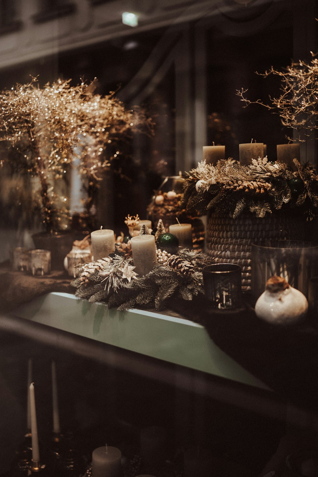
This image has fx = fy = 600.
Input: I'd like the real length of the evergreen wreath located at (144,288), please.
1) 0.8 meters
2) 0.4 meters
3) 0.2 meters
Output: 2
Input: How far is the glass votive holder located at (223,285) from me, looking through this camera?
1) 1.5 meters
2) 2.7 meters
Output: 1
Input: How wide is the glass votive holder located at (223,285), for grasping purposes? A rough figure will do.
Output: 0.1 meters
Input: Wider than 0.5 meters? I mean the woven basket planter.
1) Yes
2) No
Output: 2
